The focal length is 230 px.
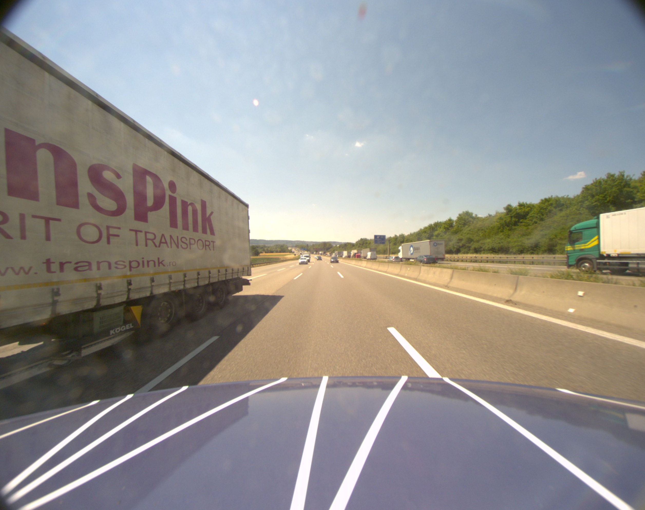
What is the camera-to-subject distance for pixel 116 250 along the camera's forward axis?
3769mm

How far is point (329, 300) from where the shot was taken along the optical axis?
9.02 metres

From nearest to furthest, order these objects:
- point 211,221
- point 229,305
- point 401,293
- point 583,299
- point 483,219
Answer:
point 583,299 < point 211,221 < point 229,305 < point 401,293 < point 483,219

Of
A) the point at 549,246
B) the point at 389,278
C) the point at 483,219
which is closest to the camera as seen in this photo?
the point at 389,278

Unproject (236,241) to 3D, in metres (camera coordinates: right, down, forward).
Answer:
(-3.25, -0.49, 8.93)

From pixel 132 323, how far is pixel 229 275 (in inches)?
149

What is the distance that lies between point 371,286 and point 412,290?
7.87 feet

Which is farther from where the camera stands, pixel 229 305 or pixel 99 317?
pixel 229 305

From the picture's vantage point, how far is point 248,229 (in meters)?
10.4

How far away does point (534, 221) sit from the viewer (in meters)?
44.6

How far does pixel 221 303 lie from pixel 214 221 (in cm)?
266

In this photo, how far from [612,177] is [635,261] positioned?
119 feet

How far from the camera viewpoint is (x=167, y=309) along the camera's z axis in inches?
198

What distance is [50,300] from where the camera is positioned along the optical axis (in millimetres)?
2839

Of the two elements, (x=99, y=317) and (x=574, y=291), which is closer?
(x=99, y=317)

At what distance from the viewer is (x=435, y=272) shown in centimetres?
1201

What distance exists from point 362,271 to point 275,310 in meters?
17.5

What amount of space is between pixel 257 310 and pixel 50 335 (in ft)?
15.5

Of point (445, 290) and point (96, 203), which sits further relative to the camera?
point (445, 290)

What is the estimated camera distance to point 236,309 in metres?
7.89

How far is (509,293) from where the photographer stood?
703cm

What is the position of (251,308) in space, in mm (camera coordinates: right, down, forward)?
(-2404, 1829, 7910)

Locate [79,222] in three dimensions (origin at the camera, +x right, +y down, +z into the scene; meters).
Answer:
(-3.29, -0.43, 3.24)
